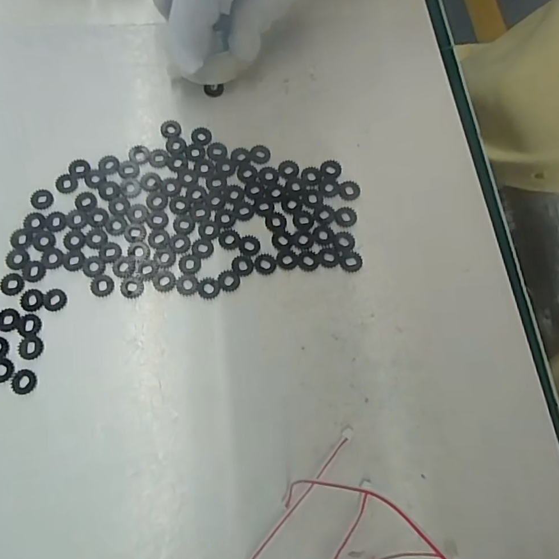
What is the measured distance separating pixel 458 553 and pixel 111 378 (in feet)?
0.519

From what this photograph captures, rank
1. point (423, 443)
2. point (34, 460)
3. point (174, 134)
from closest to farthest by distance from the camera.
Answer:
point (34, 460) → point (423, 443) → point (174, 134)

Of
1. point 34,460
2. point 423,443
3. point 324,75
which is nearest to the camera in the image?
point 34,460

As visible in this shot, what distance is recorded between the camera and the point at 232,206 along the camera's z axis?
0.216 m

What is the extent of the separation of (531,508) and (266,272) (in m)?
0.149

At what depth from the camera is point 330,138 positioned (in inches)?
9.22

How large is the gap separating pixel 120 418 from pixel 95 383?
0.062 ft

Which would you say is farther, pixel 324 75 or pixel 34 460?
pixel 324 75

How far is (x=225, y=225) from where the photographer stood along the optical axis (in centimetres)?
21.2

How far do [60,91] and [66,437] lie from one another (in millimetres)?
180

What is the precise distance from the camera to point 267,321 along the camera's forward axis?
20.4cm

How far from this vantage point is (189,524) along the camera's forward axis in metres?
0.172

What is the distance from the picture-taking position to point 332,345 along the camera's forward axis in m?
0.204

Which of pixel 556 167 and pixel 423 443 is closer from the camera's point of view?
pixel 423 443

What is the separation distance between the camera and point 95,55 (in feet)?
0.753

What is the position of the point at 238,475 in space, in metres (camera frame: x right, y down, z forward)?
(-0.018, 0.082, 0.181)

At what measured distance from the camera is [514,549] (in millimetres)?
193

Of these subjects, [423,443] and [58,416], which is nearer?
[58,416]

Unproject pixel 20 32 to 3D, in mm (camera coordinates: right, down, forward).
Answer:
(-147, -141, 224)

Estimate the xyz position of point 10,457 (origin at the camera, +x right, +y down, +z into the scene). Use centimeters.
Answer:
(-11.2, 7.4, 16.7)

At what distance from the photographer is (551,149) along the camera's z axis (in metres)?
0.229

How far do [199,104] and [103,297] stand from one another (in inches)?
4.62

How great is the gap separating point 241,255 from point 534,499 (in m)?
0.162
